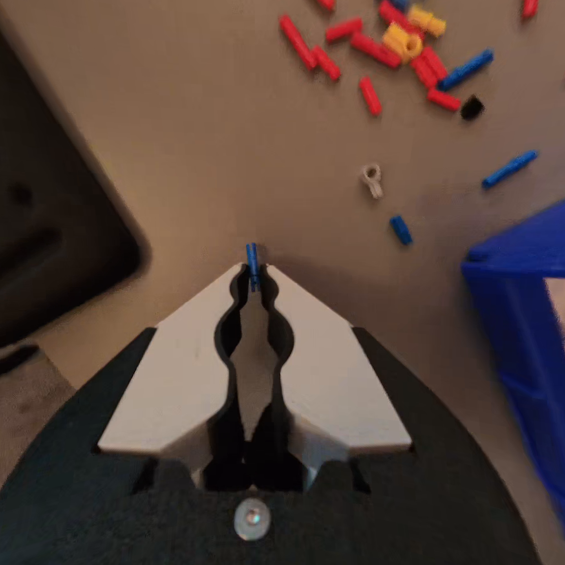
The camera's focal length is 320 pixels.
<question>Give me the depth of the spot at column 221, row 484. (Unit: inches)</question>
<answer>Its depth is about 7.7in.</answer>
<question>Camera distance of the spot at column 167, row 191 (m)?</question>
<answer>I'd say 0.156m.</answer>
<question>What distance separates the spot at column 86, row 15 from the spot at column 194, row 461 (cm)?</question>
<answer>My estimate is 18.3cm.</answer>
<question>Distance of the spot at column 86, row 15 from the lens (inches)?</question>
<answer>Somewhere near 5.4in.</answer>
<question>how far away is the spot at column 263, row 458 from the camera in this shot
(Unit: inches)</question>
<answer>The spot at column 263, row 458 sits about 7.7in away.</answer>
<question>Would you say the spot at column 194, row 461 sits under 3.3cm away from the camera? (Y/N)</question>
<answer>N</answer>
